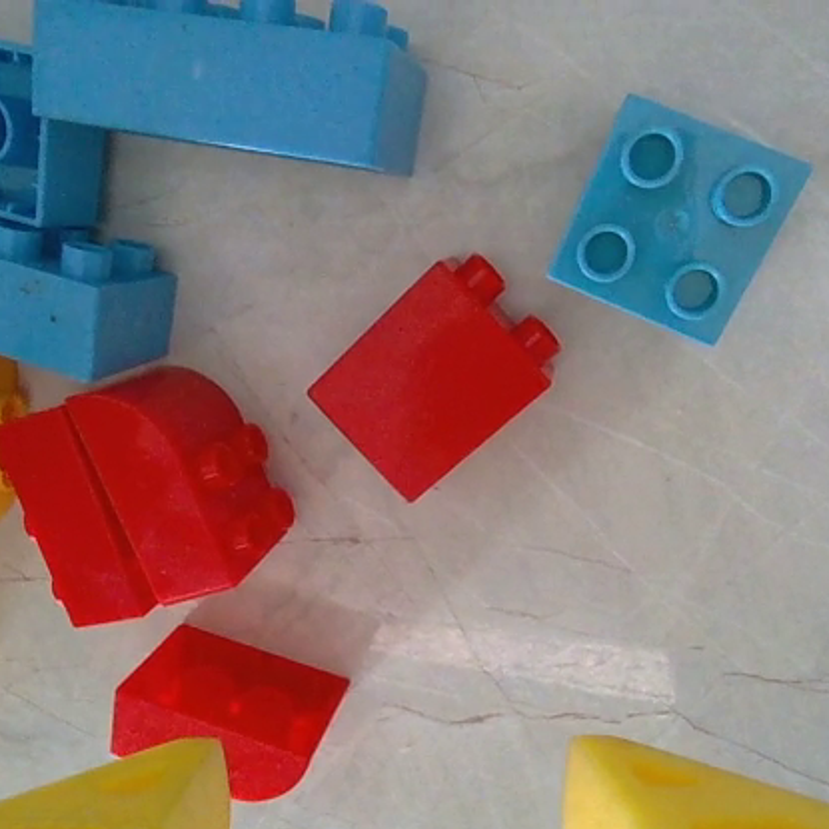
Which direction on screen, down or up, brings the sloped red brick located at (x=194, y=480) to the small curved red brick located at (x=232, y=708)? down
Going sideways, which direction moves the gripper away from the light blue square brick located at (x=680, y=218): right or left? left
To put the small curved red brick located at (x=232, y=708) where the light blue square brick located at (x=680, y=218) is, should it go right or left in the photo? right
